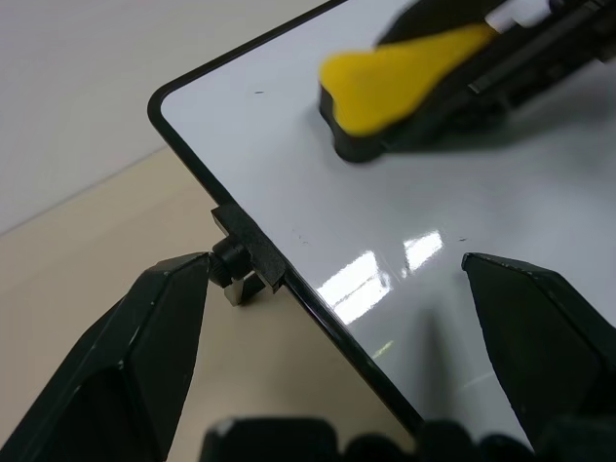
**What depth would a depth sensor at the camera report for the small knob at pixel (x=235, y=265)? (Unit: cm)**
11.3 cm.

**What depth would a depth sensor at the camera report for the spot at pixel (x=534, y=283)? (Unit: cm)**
7.6 cm.

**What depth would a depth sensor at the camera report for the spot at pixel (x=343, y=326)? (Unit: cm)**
11.2 cm.

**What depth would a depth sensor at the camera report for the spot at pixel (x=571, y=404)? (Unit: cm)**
6.6 cm.

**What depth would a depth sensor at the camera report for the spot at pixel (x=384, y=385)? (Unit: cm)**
10.4 cm.

